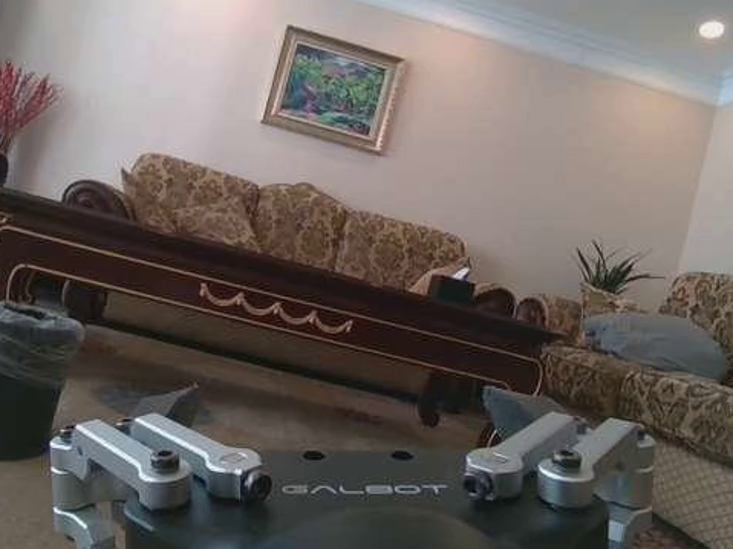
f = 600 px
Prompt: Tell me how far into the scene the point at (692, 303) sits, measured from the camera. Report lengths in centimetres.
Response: About 281.6 centimetres.

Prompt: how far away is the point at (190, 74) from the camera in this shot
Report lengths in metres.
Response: Around 3.684 metres.

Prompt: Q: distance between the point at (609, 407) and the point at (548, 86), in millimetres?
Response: Around 2622 millimetres, point to point.

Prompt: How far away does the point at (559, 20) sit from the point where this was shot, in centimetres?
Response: Estimated at 400.9 centimetres.

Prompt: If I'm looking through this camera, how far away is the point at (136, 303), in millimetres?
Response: The depth is 2702 millimetres.

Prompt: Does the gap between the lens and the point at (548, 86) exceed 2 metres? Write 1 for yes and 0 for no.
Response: 1

